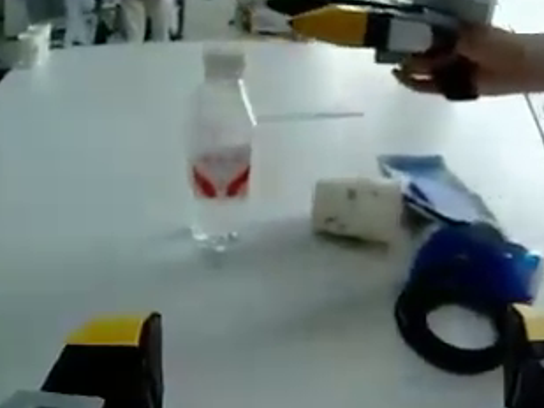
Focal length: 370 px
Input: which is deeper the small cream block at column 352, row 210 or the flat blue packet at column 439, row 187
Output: The flat blue packet.
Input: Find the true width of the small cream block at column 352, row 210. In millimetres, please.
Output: 60mm.
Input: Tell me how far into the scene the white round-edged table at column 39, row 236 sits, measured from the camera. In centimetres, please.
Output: 28.2cm.
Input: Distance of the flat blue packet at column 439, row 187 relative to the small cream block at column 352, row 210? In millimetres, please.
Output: 174mm.
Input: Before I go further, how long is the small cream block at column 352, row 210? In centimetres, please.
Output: 8.8cm.
